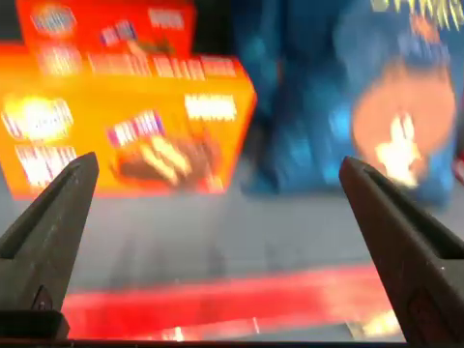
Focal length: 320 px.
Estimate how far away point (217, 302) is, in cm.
22.3
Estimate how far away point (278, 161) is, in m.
0.28
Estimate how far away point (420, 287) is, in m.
0.08
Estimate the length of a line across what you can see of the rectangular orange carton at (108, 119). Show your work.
True span: about 11.2 cm
Opposite edges: (104, 194), (113, 54)
Apparent span = sqrt((113 - 104)^2 + (194 - 54)^2) = 140 px
